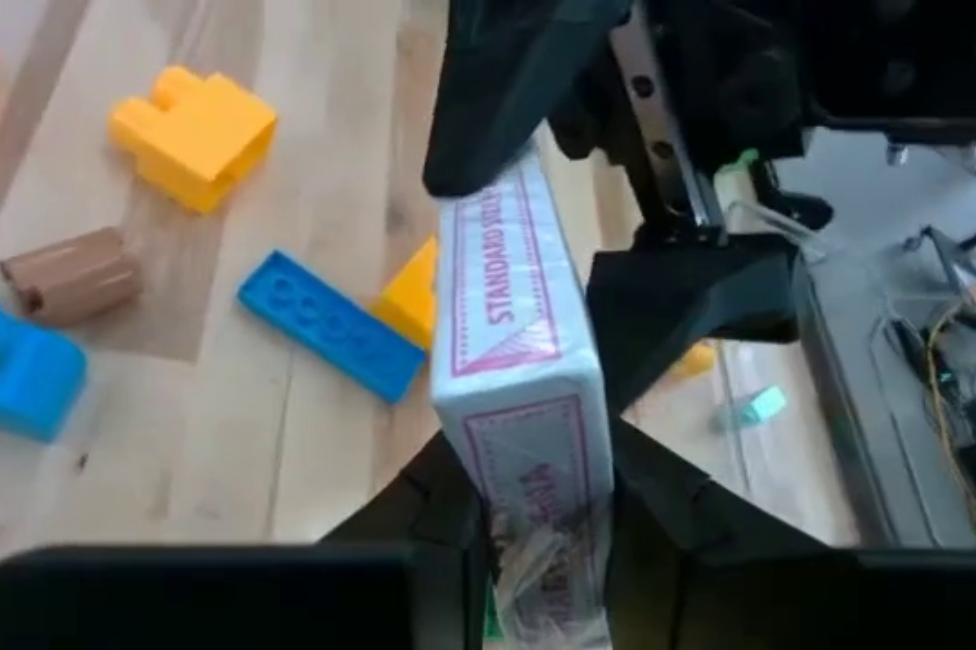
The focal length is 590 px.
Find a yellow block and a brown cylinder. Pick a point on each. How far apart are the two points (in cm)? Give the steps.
Yellow block: at (194, 132), depth ≈ 28.9 cm
Brown cylinder: at (71, 273), depth ≈ 24.0 cm
Difference across the image ≈ 7.9 cm
Depth difference = 28.9 − 24.0 = 4.9 cm
Straight-line distance = √(difference across the image² + depth difference²) = √(7.9² + 4.9²) = 9.3 cm
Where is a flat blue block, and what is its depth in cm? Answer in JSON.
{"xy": [333, 324], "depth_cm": 30.3}
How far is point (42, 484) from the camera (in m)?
0.23
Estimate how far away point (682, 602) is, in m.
0.06
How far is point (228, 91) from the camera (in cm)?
30.9
